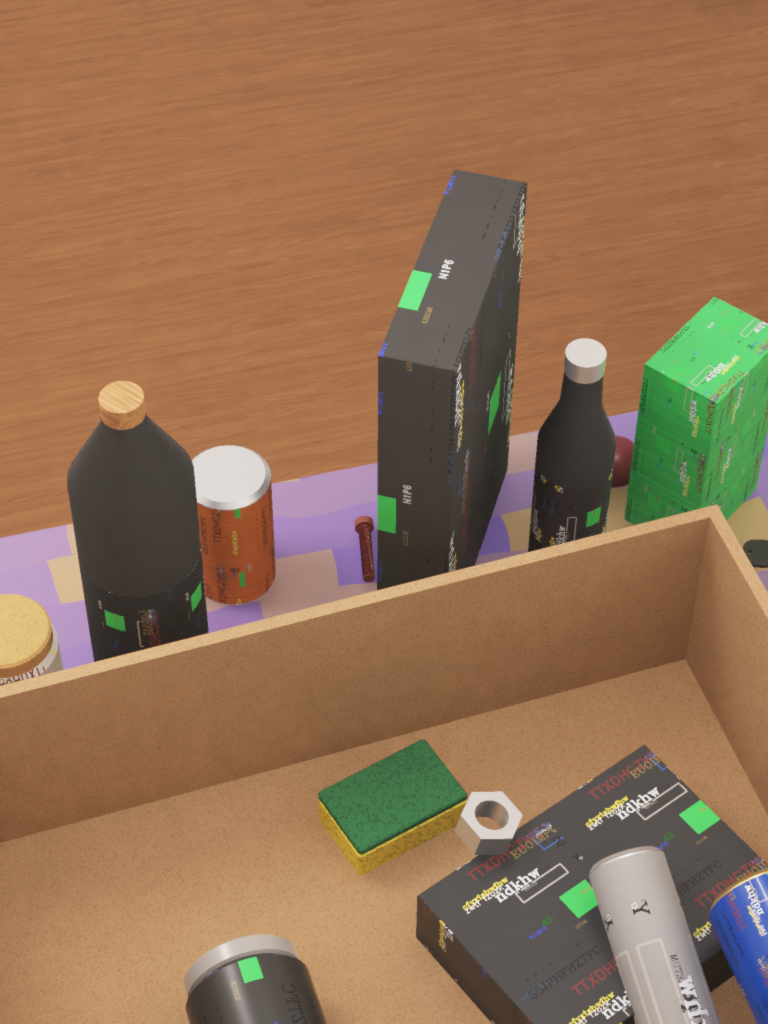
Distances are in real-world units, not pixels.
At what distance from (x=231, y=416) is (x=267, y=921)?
4.605 feet

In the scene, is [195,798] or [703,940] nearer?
[703,940]

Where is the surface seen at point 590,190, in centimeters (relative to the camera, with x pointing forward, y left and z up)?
(319.7, -29.8, 46.4)

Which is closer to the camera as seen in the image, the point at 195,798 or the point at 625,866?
the point at 625,866

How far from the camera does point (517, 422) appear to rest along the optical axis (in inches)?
113.81

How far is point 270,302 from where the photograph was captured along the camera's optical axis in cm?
303.8

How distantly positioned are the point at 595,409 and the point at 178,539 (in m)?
0.331

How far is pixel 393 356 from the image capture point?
1.495m

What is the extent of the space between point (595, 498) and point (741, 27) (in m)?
1.953

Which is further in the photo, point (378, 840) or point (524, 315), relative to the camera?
point (524, 315)

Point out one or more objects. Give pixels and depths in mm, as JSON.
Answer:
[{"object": "box", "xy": [450, 383], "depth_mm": 1497}, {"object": "bolt", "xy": [366, 550], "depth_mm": 1774}]

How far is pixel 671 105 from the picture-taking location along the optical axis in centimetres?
332.6

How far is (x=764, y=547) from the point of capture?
70.45 inches

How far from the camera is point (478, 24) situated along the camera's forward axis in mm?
3456

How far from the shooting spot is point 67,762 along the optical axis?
155.6cm

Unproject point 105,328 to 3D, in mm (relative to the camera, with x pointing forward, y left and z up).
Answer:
(3003, 378, 249)

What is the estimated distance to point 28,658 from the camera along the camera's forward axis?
5.202ft

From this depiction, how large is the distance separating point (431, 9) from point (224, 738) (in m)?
2.121
